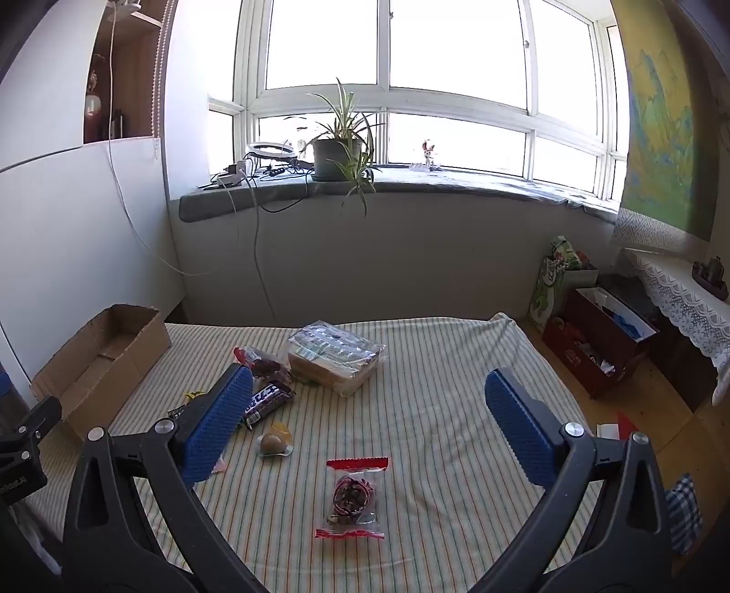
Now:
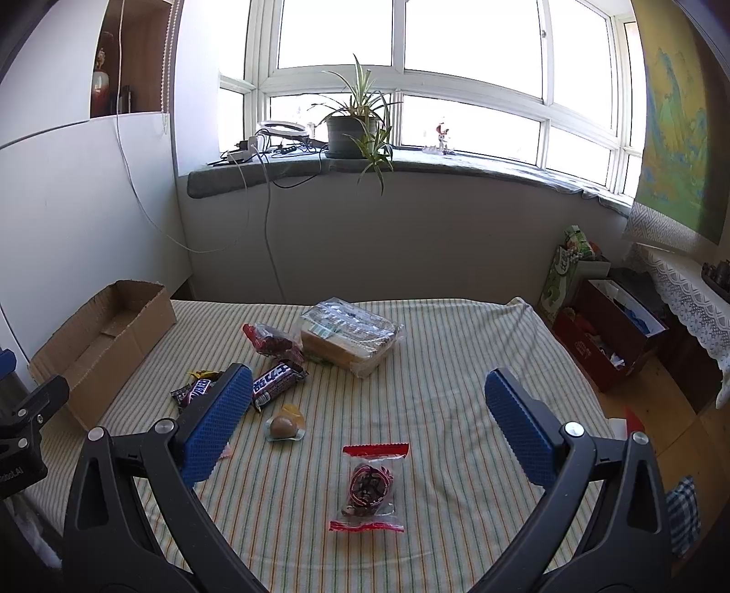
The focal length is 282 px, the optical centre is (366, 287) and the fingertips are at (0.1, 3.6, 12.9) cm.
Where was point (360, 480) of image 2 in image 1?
[342, 491]
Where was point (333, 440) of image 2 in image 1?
[319, 456]
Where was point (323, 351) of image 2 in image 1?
[309, 372]
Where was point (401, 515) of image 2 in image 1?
[383, 523]
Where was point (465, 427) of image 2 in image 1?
[445, 441]
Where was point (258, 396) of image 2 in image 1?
[249, 415]
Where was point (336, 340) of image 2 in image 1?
[321, 362]
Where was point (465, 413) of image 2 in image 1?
[445, 428]
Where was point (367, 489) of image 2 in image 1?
[348, 499]
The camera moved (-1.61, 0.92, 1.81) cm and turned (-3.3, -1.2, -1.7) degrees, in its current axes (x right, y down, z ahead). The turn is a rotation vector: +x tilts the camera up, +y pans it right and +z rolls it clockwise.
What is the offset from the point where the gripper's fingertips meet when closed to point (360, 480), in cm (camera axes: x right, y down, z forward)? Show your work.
In image 1: (342, 491)
Lens distortion: too large to triangulate
Depth by eye: about 17.8 cm
Right of the camera: about -0.5 cm
Down from the camera: about 14.7 cm
Offset = (right, down, depth) - fingertips = (-0.5, 14.7, 17.8) - (0.1, 3.6, 12.9) = (-0.6, 11.1, 4.9) cm
Between the fingers? no
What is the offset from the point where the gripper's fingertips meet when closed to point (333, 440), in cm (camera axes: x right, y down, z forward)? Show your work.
In image 1: (319, 456)
Lens distortion: too large to triangulate
Depth by eye: about 24.2 cm
Right of the camera: about -3.2 cm
Down from the camera: about 14.8 cm
Offset = (right, down, depth) - fingertips = (-3.2, 14.8, 24.2) - (0.1, 3.6, 12.9) = (-3.3, 11.2, 11.3) cm
Between the fingers? no
